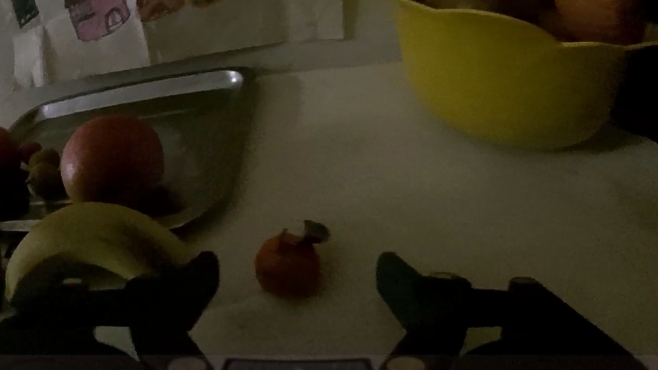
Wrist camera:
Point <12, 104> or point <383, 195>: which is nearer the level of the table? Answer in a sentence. It's point <383, 195>.
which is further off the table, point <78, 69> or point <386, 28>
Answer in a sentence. Point <78, 69> is higher.
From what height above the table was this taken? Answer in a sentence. The camera is at 15.4 centimeters.
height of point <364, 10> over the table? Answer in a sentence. It's 5.2 centimeters up.
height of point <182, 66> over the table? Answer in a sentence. Its height is 2.6 centimeters.
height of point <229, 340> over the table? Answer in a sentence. Its height is 0.0 centimeters.
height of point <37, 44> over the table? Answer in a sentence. It's 9.7 centimeters up.
